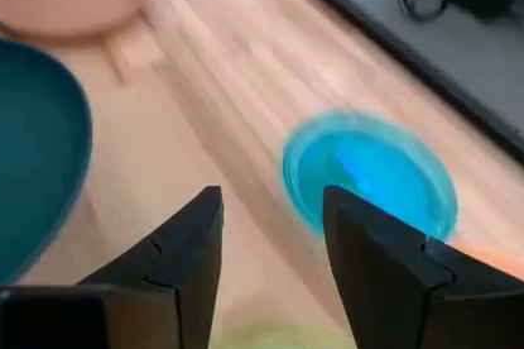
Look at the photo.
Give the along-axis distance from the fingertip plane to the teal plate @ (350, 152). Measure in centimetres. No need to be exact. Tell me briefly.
Roughly 27cm.
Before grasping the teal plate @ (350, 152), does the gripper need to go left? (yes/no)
no
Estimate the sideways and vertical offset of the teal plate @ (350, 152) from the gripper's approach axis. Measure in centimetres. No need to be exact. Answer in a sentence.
Move the gripper 10cm to the right and 10cm down.
